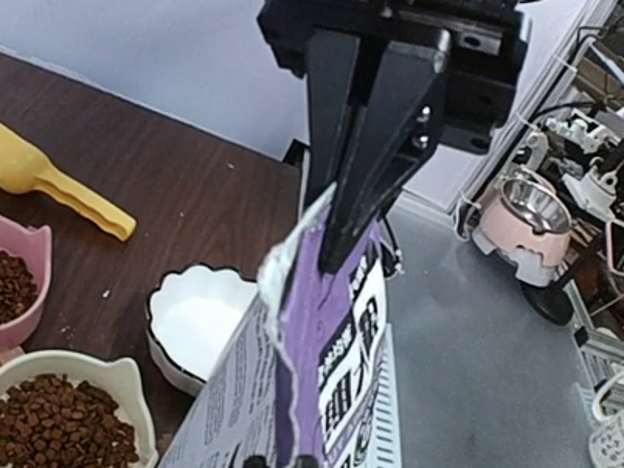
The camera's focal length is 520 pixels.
Operator: I'd like the distance from the camera to the point at <157, 361>. (in cm) Roughly is fine.
Robot: Maybe 41 cm.
Operator: Camera-to-point at <188, 436> range (cm)? Roughly is fine.
Robot: Roughly 25 cm.
Operator: Give me the range from the camera to the point at <592, 17>. (in cm) Roughly is fine.
Robot: Depth: 66 cm.
Operator: What distance separates the point at <391, 316> from the camera (cm)? Roughly is fine.
Robot: I'd say 63 cm.
Operator: How far does the point at <368, 302> lie from the point of view of this shot (cm)? Roughly is fine.
Robot: The depth is 26 cm.
Operator: How long would a straight line from the point at <188, 436> to the point at <592, 17> be (cm)? Roughly is fine.
Robot: Roughly 77 cm in a straight line.
